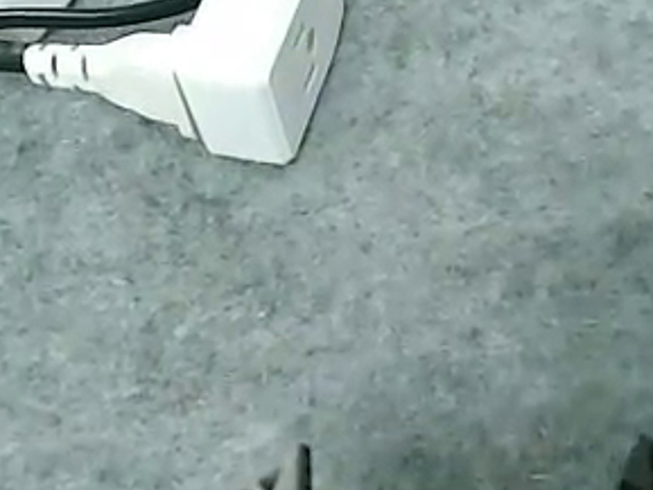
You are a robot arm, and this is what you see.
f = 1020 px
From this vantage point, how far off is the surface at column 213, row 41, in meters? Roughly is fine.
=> 0.21 m.
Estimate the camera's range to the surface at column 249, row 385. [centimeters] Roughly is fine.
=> 20 cm.
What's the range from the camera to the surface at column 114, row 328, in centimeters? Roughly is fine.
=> 21 cm.
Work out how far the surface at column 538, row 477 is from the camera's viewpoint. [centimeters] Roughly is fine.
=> 17 cm.
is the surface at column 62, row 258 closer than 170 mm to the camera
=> No.
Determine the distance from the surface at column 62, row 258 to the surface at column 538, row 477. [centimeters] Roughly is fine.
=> 11 cm.
